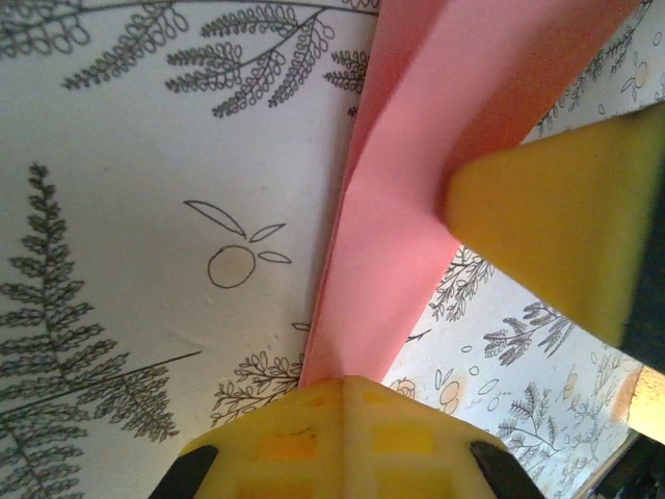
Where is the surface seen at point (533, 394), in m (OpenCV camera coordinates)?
(0.082, 0.060, 0.167)

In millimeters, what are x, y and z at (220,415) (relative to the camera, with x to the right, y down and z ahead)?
(-22, 32, 77)

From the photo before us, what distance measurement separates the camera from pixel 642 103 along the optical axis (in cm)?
15.1

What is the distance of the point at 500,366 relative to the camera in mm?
142

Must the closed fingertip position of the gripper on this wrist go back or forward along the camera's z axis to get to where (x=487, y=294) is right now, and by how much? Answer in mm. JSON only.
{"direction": "forward", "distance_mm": 29}

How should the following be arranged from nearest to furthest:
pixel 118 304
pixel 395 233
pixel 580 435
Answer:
pixel 118 304 → pixel 395 233 → pixel 580 435

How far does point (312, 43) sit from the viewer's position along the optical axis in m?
0.067

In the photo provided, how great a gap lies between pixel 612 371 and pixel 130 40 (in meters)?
0.270

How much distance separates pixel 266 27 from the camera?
0.204ft

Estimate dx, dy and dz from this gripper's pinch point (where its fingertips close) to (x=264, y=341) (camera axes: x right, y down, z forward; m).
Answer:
(-0.016, -0.017, -0.015)

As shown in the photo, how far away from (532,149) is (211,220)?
2.16 inches

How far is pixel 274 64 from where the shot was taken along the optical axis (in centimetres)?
6.5

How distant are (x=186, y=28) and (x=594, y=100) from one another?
12.8cm

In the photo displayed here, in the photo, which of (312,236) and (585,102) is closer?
(312,236)

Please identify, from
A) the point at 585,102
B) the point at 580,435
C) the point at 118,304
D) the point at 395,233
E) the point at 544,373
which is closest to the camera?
the point at 118,304

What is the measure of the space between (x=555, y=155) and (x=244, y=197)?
0.168 ft

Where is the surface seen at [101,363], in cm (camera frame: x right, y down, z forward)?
(-3.6, 1.7, 6.2)

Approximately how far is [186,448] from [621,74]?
0.545ft

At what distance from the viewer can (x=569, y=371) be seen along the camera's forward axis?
185 millimetres

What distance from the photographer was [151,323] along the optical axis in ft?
0.212

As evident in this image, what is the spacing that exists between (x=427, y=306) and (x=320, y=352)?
0.035 meters

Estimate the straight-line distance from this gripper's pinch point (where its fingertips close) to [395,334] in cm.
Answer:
1.9

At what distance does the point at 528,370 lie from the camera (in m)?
0.157

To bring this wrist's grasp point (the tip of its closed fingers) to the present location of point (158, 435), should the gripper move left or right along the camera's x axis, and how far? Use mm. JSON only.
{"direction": "left", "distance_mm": 33}

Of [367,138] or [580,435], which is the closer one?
[367,138]

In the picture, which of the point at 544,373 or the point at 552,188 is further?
the point at 544,373

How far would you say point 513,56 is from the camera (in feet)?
0.303
